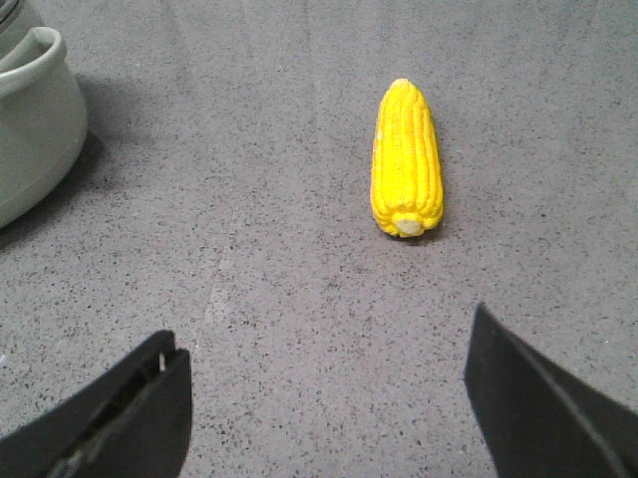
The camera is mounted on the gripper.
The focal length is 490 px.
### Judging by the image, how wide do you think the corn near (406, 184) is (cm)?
4.8cm

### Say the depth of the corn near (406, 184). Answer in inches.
13.4in

